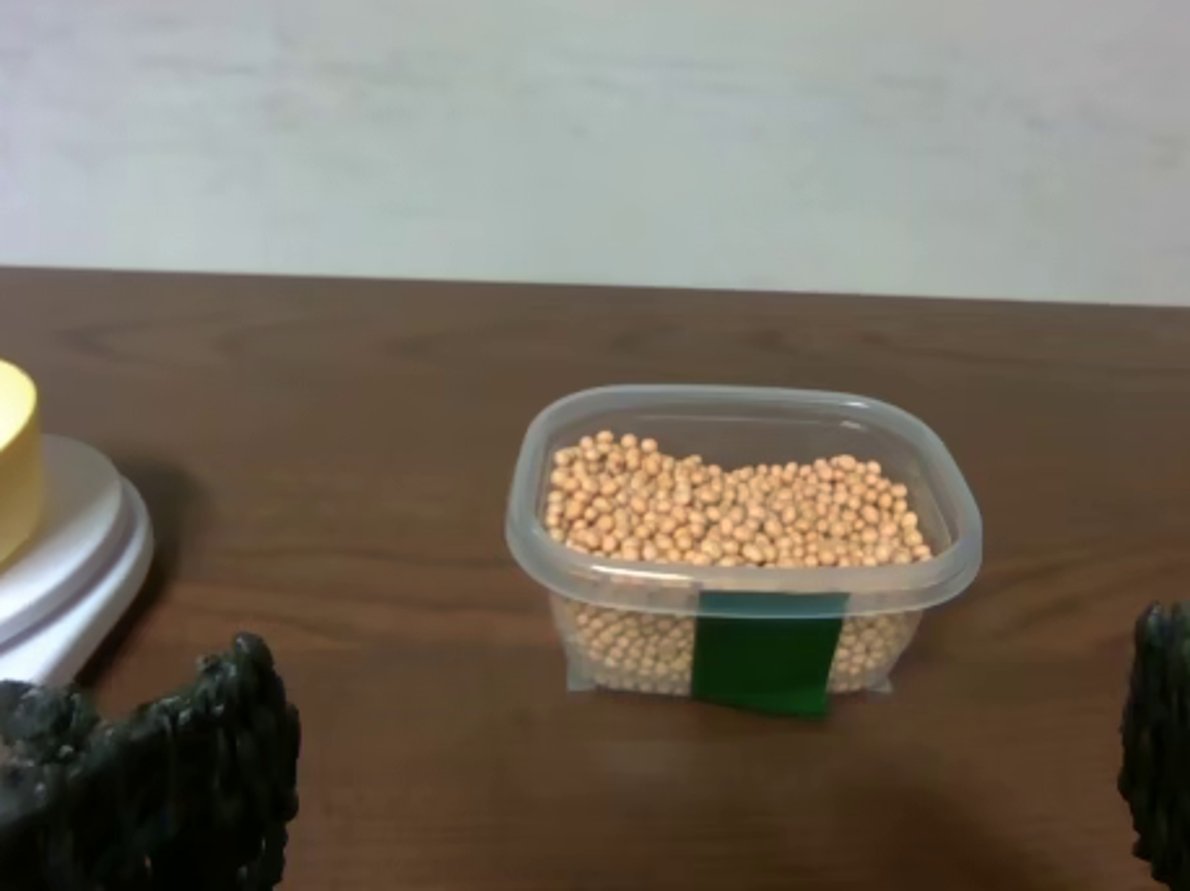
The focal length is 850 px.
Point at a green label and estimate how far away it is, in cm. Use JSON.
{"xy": [759, 655], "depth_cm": 27.9}
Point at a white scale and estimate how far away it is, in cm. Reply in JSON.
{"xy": [27, 622], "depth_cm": 27.8}
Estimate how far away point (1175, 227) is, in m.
0.616
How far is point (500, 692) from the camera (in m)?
0.305
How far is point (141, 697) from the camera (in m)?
0.294
